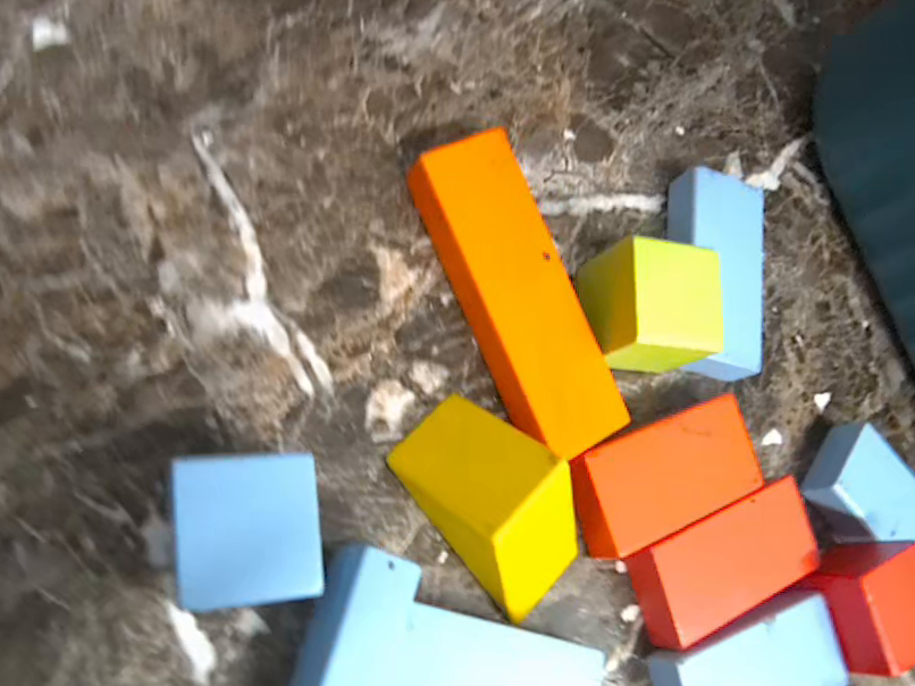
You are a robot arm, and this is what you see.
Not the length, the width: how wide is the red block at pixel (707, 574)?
I'd estimate 2.9 centimeters.
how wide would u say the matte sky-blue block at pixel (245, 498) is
3.0 centimeters, roughly.
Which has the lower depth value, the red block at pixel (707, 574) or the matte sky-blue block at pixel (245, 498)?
Going with the matte sky-blue block.
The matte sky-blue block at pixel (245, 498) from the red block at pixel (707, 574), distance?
Estimated: 13.5 centimeters.
